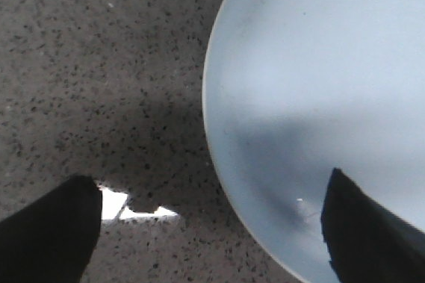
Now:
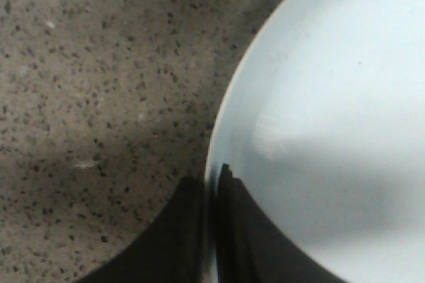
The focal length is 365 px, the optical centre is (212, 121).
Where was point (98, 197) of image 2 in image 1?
[144, 131]
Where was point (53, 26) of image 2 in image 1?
[112, 5]
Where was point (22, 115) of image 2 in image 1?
[88, 70]
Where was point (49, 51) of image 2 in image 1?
[109, 23]
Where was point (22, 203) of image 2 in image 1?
[87, 136]
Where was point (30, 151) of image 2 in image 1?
[94, 97]
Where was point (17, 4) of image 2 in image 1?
out of view
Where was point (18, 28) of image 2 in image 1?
[86, 7]
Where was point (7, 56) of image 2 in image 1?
[78, 27]
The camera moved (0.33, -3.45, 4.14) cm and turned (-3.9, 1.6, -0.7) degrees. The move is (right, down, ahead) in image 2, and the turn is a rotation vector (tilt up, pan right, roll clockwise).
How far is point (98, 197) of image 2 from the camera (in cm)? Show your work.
Same point in image 1: (144, 131)
Lens distortion: small
Corrected for the turn = (144, 131) rotated by (3.9, -1.6, 0.7) degrees = (133, 105)
Shift in y = 105 - 197 = -92 px
Pixels from centre = 105 - 121 = -16 px
Depth = (focal length * move down - pixels from centre * move ahead) / shift = (365 * (-3.45) - (-16) * 4.14) / (-92) = (-1259.25 - (-66.24)) / (-92) = -1193.01 / (-92) = 13.0 cm
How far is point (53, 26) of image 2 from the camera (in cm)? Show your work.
Same point in image 1: (112, 5)
Lens distortion: small
Corrected for the turn = (112, 5) rotated by (3.9, -1.6, 0.7) degrees = (100, -25)
Shift in y = -25 - 26 = -51 px
Pixels from centre = -25 - 121 = -146 px
Depth = (focal length * move down - pixels from centre * move ahead) / shift = (365 * (-3.45) - (-146) * 4.14) / (-51) = (-1259.25 - (-604.44)) / (-51) = -654.81 / (-51) = 12.8 cm
